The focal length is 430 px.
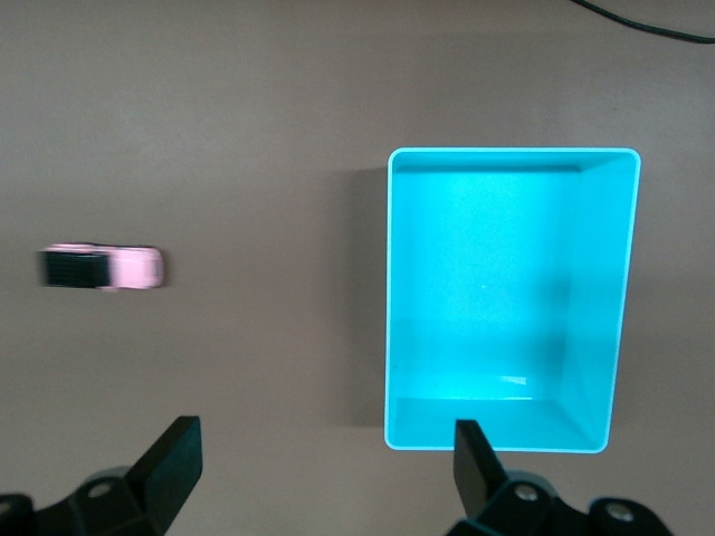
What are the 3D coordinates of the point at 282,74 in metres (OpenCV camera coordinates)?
(-0.083, -0.207, 0.456)

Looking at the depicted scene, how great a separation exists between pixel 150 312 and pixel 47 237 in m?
0.15

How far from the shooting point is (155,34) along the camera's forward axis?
45.5 centimetres

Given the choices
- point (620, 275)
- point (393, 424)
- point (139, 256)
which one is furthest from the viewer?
point (139, 256)

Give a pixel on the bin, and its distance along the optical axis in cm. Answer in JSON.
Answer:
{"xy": [399, 302], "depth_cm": 49.3}

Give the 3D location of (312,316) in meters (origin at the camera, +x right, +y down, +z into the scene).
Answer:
(-0.056, 0.055, 0.504)

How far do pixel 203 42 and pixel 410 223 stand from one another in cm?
29.2

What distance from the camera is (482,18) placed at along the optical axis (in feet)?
1.44

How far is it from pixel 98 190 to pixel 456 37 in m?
0.43

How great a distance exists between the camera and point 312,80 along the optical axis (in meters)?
0.46

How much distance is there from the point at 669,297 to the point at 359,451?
1.327 ft

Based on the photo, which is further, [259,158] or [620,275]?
[259,158]

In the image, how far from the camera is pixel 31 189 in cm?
49.3

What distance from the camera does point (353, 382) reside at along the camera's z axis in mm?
517

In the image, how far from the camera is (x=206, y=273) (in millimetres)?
501

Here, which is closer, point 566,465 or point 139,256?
point 139,256

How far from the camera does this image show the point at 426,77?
45.1 centimetres

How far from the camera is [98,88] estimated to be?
0.47m
